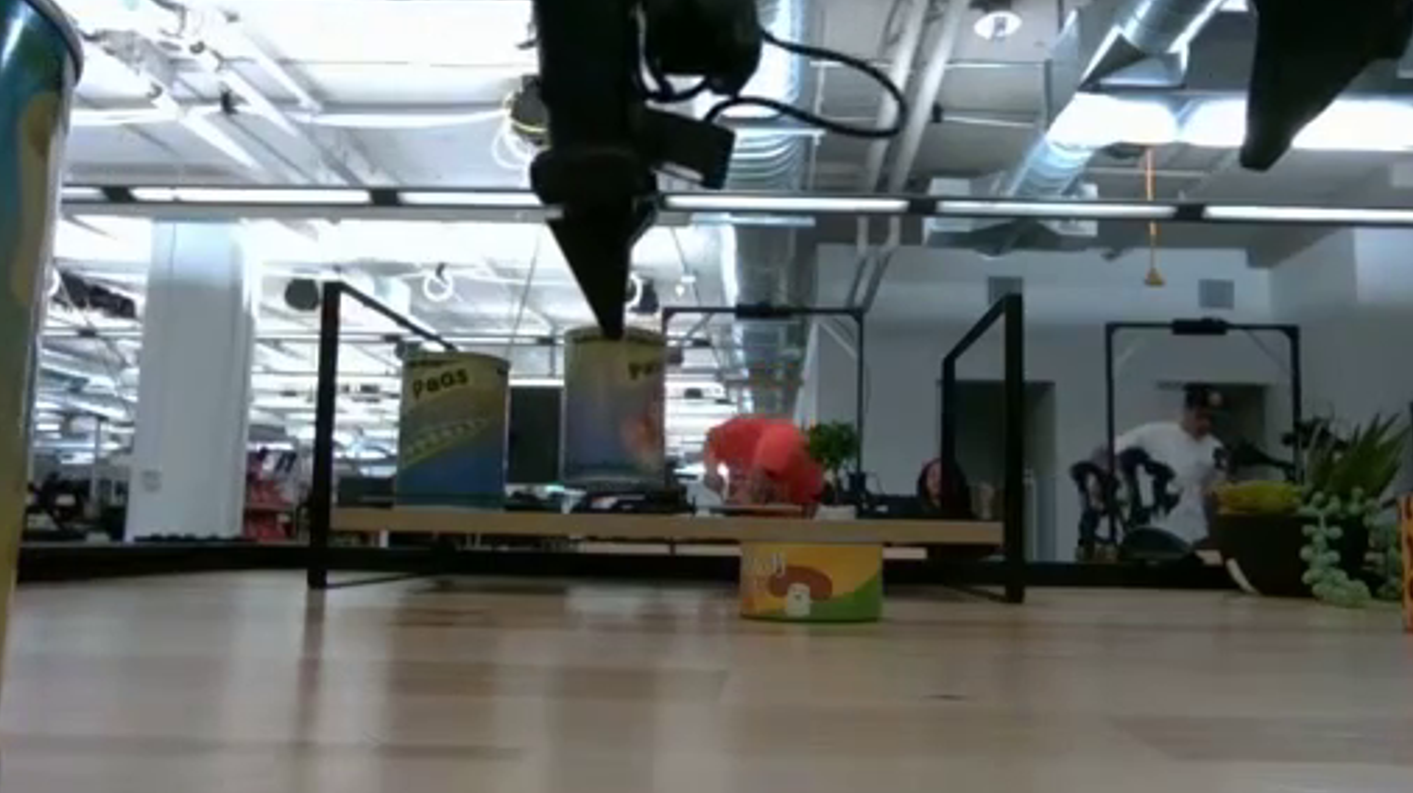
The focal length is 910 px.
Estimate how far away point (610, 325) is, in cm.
56.2
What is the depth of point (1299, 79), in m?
0.365
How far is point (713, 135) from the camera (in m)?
0.534
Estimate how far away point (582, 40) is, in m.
0.515
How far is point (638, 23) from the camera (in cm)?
56.1
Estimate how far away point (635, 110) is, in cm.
52.6
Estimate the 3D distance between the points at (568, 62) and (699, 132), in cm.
8.3
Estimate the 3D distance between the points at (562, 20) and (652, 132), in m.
0.077
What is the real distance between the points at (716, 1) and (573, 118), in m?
0.114
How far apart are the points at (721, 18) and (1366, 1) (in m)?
0.336
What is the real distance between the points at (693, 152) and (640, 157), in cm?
7.5
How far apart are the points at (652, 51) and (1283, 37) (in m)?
0.343
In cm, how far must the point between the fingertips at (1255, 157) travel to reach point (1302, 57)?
4.1
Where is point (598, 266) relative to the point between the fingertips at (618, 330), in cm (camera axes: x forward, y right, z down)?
-2.0, -0.8, -3.6
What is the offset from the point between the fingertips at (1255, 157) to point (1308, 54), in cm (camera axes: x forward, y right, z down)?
-2.6, 0.7, -3.3
